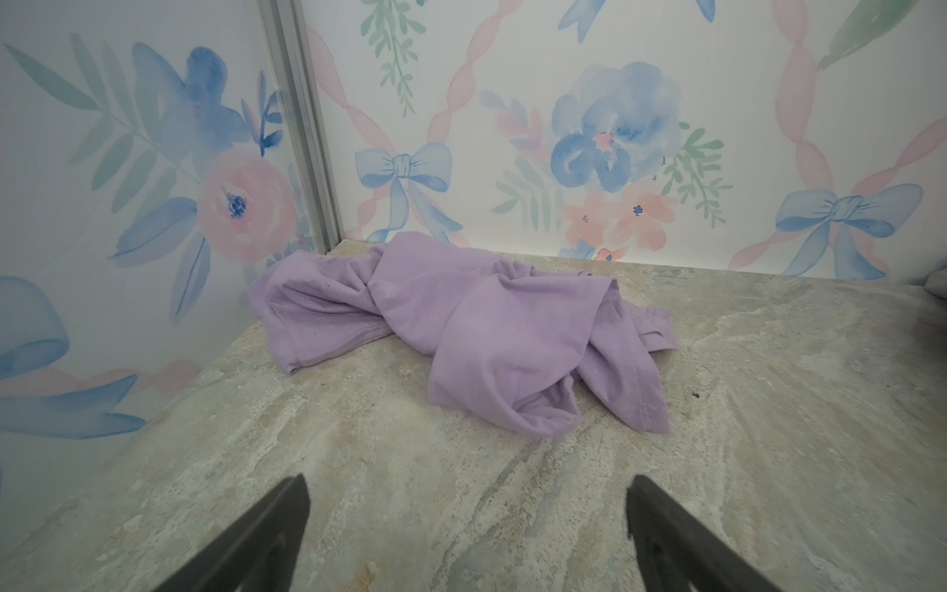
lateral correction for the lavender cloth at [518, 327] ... right
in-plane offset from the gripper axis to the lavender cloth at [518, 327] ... right: 4.3 centimeters and down: 4.3 centimeters
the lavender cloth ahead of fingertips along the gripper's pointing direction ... 16.0 centimeters
